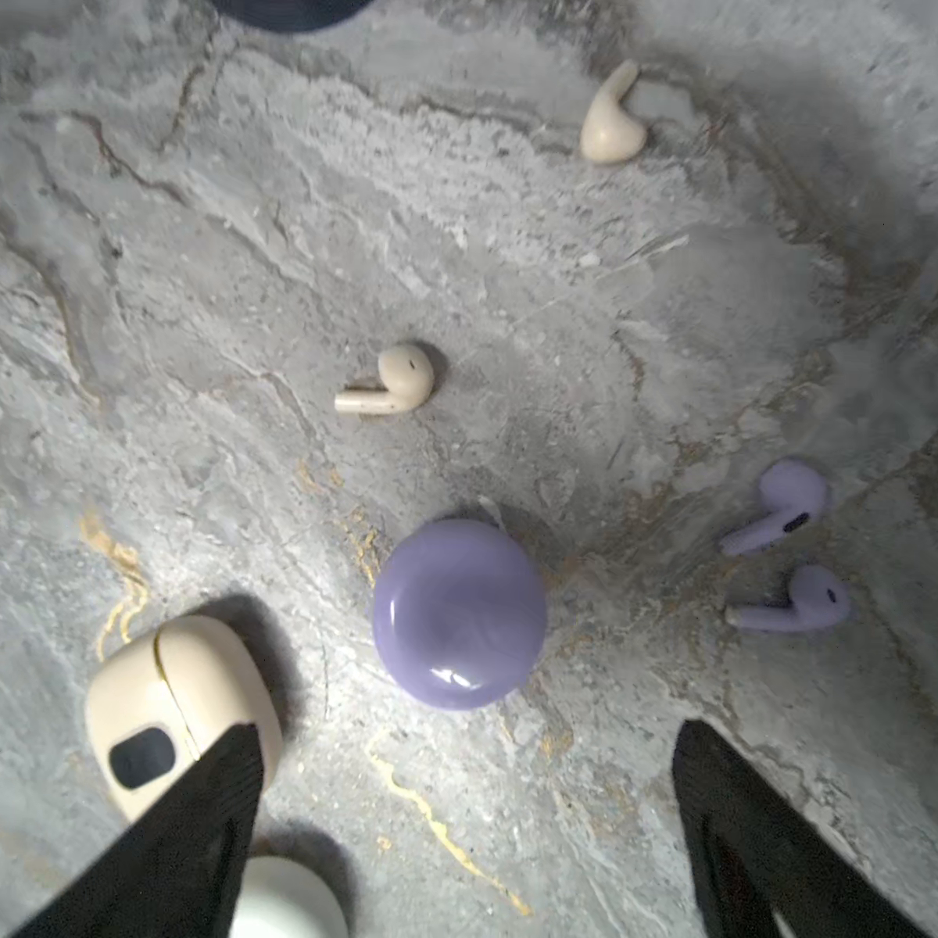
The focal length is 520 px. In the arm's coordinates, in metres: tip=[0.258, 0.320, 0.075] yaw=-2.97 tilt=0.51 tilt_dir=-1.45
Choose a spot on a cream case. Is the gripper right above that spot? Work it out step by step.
Cream case: at (166, 698)
Spot straight below the gripper: (470, 663)
Offset right in the image ~ -0.081 m
Offset up in the image ~ -0.006 m
Image right, in the arm's axes = (cos(yaw), sin(yaw)) = (cos(-2.97), sin(-2.97)) = (-0.985, -0.171)
Image up, in the arm's axes = (-sin(yaw), cos(yaw)) = (0.171, -0.985)
Move = offset right * image right + offset up * image up = -0.081 * (-0.985, -0.171) + (-0.006) * (0.171, -0.985) = (0.079, 0.020) m
Goal = tip + move = (0.258, 0.320) + (0.079, 0.020) = (0.337, 0.340) m
Distance to move = sqrt(0.079**2 + 0.020**2) = 0.081 m
Lined up (within 0.02 m)? 0.081 >= 0.02, so no
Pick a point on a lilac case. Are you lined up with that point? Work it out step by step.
Lilac case: at (460, 613)
Spot straight below the gripper: (470, 663)
Offset right in the image ~ -0.003 m
Offset up in the image ~ 0.013 m
Image right, in the arm's axes = (cos(yaw), sin(yaw)) = (cos(-2.97), sin(-2.97)) = (-0.985, -0.171)
Image up, in the arm's axes = (-sin(yaw), cos(yaw)) = (0.171, -0.985)
Move = offset right * image right + offset up * image up = -0.003 * (-0.985, -0.171) + 0.013 * (0.171, -0.985) = (0.005, -0.012) m
Goal = tip + move = (0.258, 0.320) + (0.005, -0.012) = (0.263, 0.308) m
Distance to move = sqrt(0.005**2 + (-0.012)**2) = 0.013 m
Lined up (within 0.02 m)? 0.013 < 0.02, so yes
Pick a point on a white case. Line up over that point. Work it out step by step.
White case: at (288, 897)
Spot straight below the gripper: (470, 663)
Offset right in the image ~ -0.050 m
Offset up in the image ~ -0.062 m
Image right, in the arm's axes = (cos(yaw), sin(yaw)) = (cos(-2.97), sin(-2.97)) = (-0.985, -0.171)
Image up, in the arm's axes = (-sin(yaw), cos(yaw)) = (0.171, -0.985)
Move = offset right * image right + offset up * image up = -0.050 * (-0.985, -0.171) + (-0.062) * (0.171, -0.985) = (0.039, 0.070) m
Goal = tip + move = (0.258, 0.320) + (0.039, 0.070) = (0.297, 0.390) m
Distance to move = sqrt(0.039**2 + 0.070**2) = 0.080 m
Lined up already (within 0.02 m)? 0.080 >= 0.02, so no
